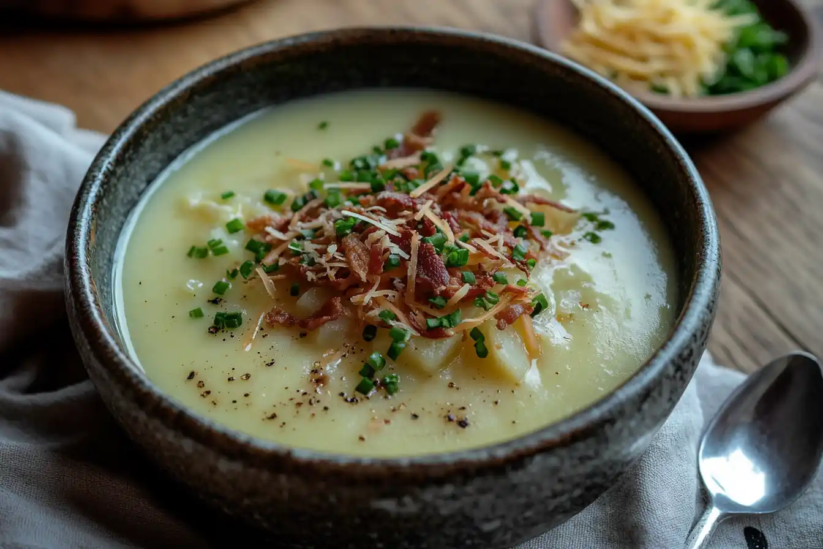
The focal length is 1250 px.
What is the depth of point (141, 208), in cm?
37.1
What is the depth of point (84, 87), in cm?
47.9
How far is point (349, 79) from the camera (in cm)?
40.9
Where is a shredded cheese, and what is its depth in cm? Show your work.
Location: (371, 222)
Edge pixels: (341, 210), (399, 233)
Span in the image = sqrt((399 - 341)**2 + (233 - 210)**2) = 62 px
Actual span ~ 1.6 cm
Distance from the camera = focal length * actual span / span in the image = 1250 * 1.6 / 62 = 32.3 cm
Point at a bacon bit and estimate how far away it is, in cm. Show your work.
Location: (543, 203)
Edge pixels: (517, 196), (576, 210)
Span in the image = sqrt((576 - 517)**2 + (210 - 196)**2) = 61 px
Actual span ~ 1.8 cm
Distance from the camera = focal length * actual span / span in the image = 1250 * 1.8 / 61 = 36.9 cm
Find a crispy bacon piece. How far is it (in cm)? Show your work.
Location: (310, 321)
Edge pixels: (266, 321), (344, 310)
Span in the image = sqrt((344 - 266)**2 + (321 - 310)**2) = 79 px
Actual span ~ 2.1 cm
Distance from the camera = focal length * actual span / span in the image = 1250 * 2.1 / 79 = 33.2 cm
